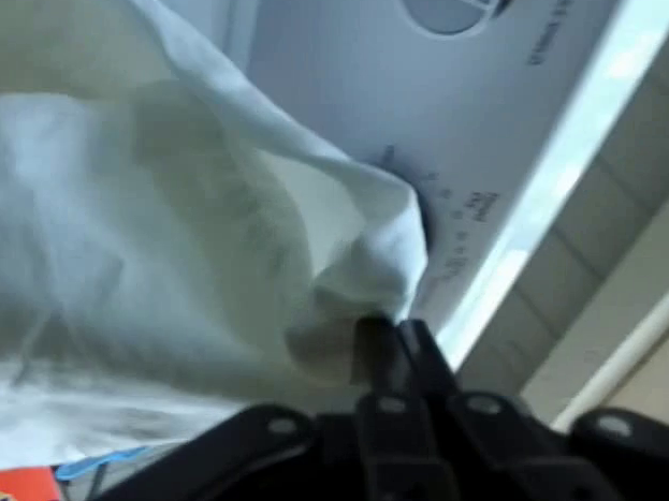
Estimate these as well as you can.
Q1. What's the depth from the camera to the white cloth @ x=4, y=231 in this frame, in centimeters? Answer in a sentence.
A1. The range from the camera to the white cloth @ x=4, y=231 is 17.5 centimeters.

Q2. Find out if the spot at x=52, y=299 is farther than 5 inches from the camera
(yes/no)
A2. yes

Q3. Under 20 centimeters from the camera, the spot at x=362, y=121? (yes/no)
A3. no

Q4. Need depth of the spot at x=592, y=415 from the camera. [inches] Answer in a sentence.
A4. Relative to the camera, the spot at x=592, y=415 sits at a depth of 5.0 inches.

